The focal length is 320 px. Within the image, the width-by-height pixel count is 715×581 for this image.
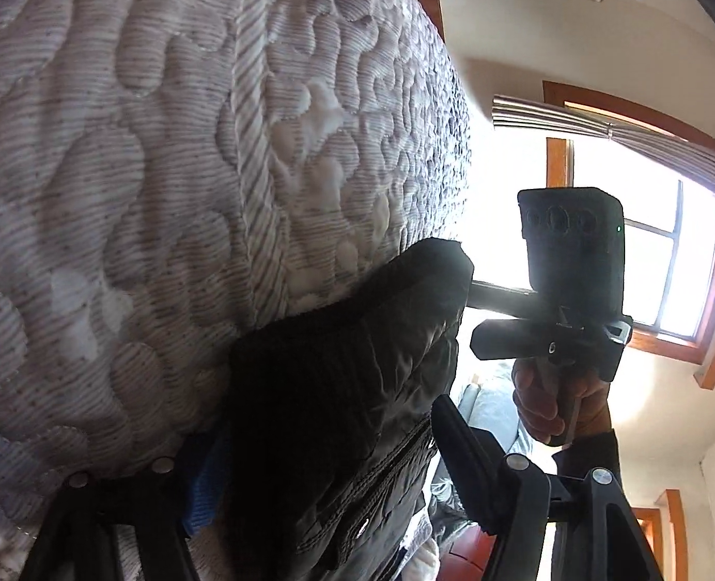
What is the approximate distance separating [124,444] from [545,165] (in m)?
2.172

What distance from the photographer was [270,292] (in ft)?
0.366

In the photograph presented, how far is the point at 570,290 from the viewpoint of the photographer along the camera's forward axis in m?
0.195

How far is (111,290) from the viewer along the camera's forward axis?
56mm

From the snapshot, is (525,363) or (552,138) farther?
(552,138)

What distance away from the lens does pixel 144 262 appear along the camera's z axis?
0.211ft

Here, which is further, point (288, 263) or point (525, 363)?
point (525, 363)

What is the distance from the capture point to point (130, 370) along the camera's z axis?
0.208 feet

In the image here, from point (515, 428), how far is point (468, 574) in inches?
35.43

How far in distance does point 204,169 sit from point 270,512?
11.0cm

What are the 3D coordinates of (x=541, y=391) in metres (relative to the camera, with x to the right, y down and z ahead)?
(0.143, 0.074, 0.205)

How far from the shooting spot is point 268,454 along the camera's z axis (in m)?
0.090

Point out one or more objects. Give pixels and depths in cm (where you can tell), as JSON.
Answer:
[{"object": "quilted grey-and-white mattress", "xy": [134, 198], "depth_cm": 5.8}, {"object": "bright wood-framed window", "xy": [677, 275]}]

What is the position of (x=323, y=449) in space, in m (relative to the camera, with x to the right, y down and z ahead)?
(-0.010, 0.048, 0.087)

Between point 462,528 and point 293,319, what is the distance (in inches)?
64.24

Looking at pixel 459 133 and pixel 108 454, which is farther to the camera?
pixel 459 133

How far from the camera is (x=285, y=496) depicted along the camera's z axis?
84mm

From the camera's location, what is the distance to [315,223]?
4.89 inches
